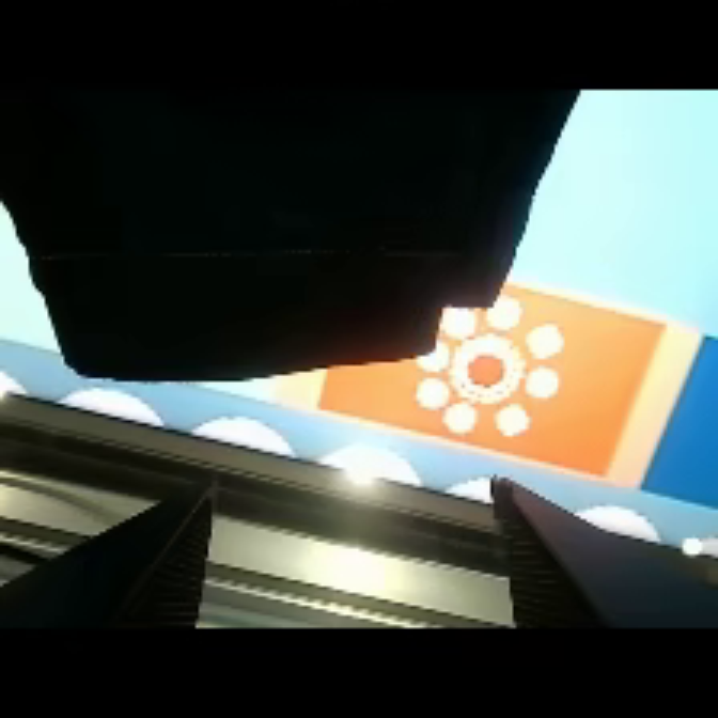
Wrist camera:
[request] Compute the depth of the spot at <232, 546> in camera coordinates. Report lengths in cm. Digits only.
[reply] 35.6
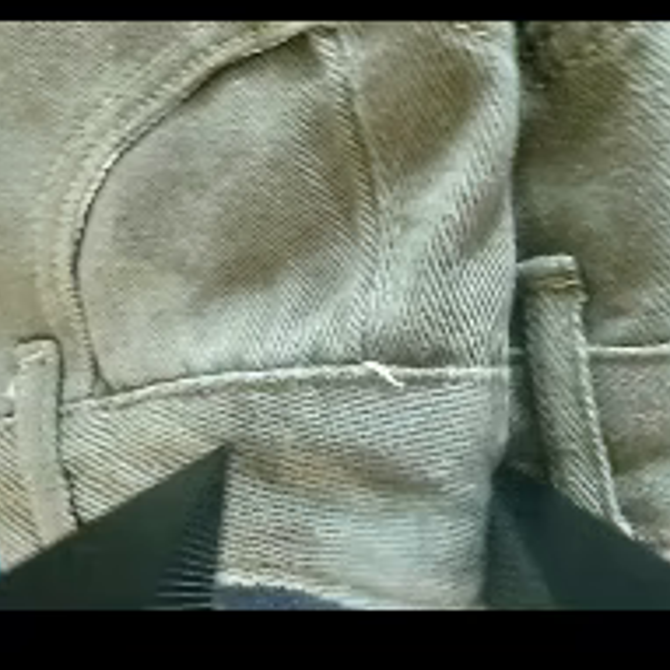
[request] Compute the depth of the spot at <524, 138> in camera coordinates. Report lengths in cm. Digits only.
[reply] 14.7
